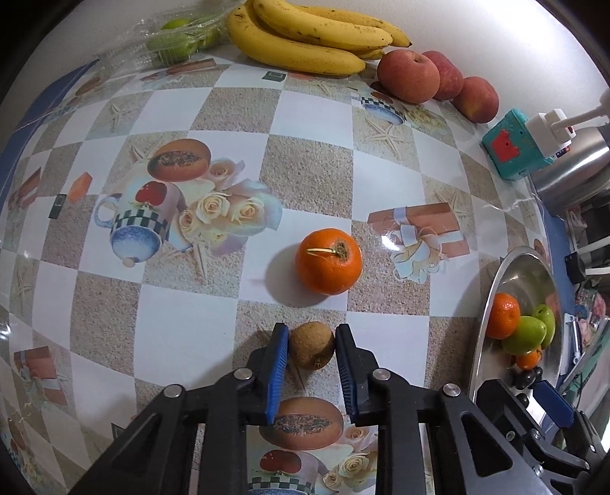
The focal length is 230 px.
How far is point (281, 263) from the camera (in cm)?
13.9
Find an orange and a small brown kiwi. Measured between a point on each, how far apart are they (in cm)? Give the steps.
Orange: pixel (329, 258), depth ~ 11.3 cm
Small brown kiwi: pixel (310, 341), depth ~ 11.2 cm
Difference in the image plane ~ 4.2 cm
Depth difference = 11.3 - 11.2 = 0.1 cm
Distance = sqrt(difference in the image plane**2 + depth difference**2) = sqrt(4.2**2 + 0.1**2) = 4.2 cm
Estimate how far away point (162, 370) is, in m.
0.111
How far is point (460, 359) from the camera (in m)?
0.150
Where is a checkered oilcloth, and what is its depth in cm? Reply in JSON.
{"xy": [140, 217], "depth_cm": 12.5}
